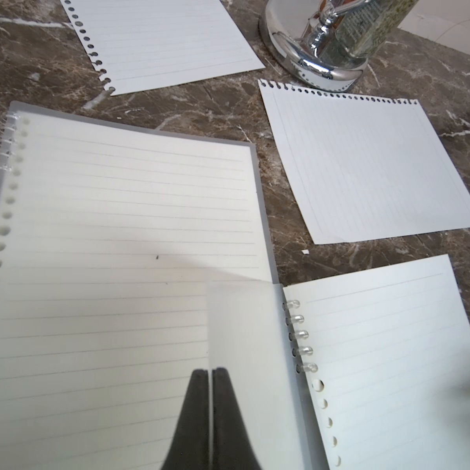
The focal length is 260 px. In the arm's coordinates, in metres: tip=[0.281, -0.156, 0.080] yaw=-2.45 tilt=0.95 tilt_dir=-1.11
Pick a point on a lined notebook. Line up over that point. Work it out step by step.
Lined notebook: at (128, 217)
Where the gripper would land: (173, 377)
Error right in the image: about -0.036 m
Error up in the image: about 0.092 m
Image right, in the arm's axes = (cos(yaw), sin(yaw)) = (cos(-2.45), sin(-2.45)) = (-0.770, -0.638)
Image up, in the arm's axes = (-sin(yaw), cos(yaw)) = (0.638, -0.770)
Move = error right * image right + error up * image up = -0.036 * (-0.770, -0.638) + 0.092 * (0.638, -0.770) = (0.086, -0.048) m
New position = tip + move = (0.281, -0.156) + (0.086, -0.048) = (0.367, -0.204) m
Length of the move = sqrt(0.086^2 + (-0.048)^2) = 0.098 m
Lined up before moving (within 0.02 m)? 0.098 >= 0.02, so no
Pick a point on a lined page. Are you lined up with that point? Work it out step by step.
Lined page: at (154, 43)
Where the gripper would land: (173, 377)
Error right in the image: about -0.033 m
Error up in the image: about 0.275 m
Image right, in the arm's axes = (cos(yaw), sin(yaw)) = (cos(-2.45), sin(-2.45)) = (-0.770, -0.638)
Image up, in the arm's axes = (-sin(yaw), cos(yaw)) = (0.638, -0.770)
Move = error right * image right + error up * image up = -0.033 * (-0.770, -0.638) + 0.275 * (0.638, -0.770) = (0.201, -0.191) m
New position = tip + move = (0.281, -0.156) + (0.201, -0.191) = (0.482, -0.347) m
Length of the move = sqrt(0.201^2 + (-0.191)^2) = 0.277 m
Lined up (within 0.02 m)? 0.277 >= 0.02, so no
